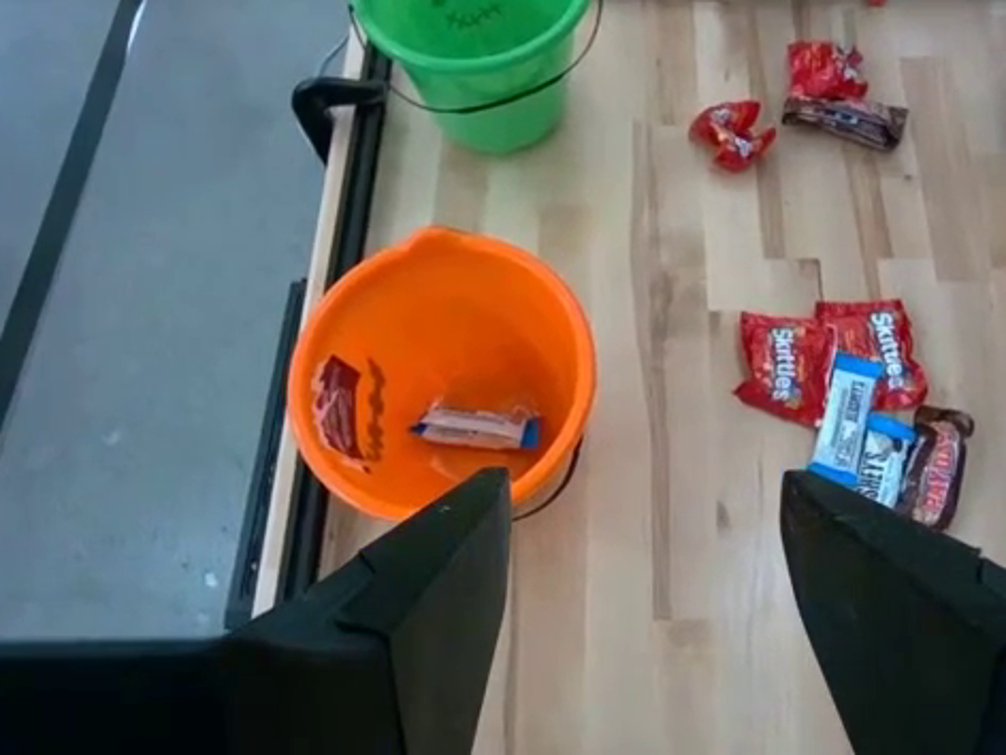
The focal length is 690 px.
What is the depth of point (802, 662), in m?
0.442
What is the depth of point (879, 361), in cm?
49.6
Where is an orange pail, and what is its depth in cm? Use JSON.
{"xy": [444, 372], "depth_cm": 49.1}
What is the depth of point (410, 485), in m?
0.446
